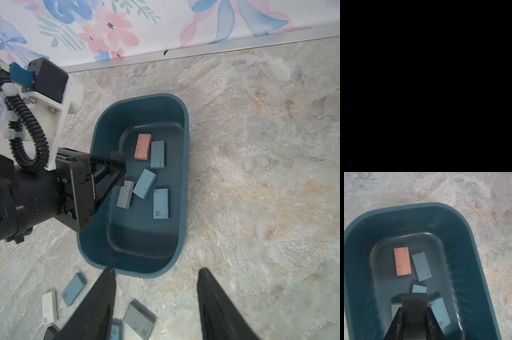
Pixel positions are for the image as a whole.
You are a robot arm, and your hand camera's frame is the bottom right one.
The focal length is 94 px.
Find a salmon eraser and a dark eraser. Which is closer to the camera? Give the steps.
Salmon eraser: at (402, 261), depth ≈ 15.8 cm
Dark eraser: at (413, 300), depth ≈ 8.8 cm
Comparison: 8.8 < 15.8
Closer: dark eraser
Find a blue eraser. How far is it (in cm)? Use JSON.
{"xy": [421, 266], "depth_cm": 16.3}
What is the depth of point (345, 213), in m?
0.164
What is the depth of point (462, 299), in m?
0.162
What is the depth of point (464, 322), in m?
0.165
